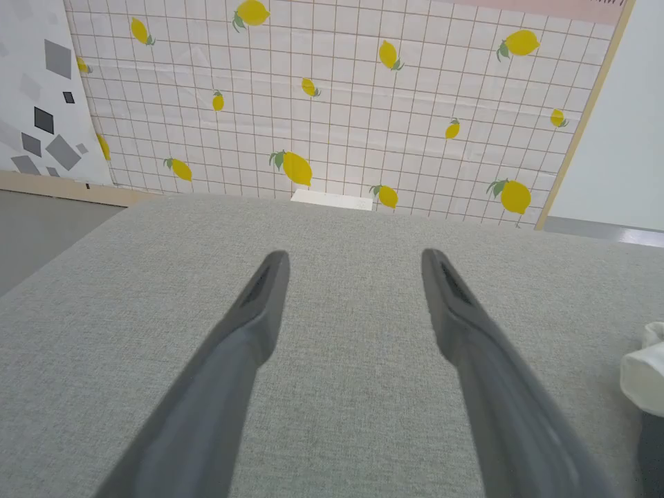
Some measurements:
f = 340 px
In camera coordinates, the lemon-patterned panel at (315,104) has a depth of 83.0 centimeters.
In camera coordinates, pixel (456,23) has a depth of 69.6 centimeters.
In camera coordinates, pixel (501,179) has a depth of 86.3 centimeters.
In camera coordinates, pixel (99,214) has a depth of 106.8 centimeters.
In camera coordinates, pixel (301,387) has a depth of 21.9 centimeters.
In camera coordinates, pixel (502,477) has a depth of 6.5 centimeters.
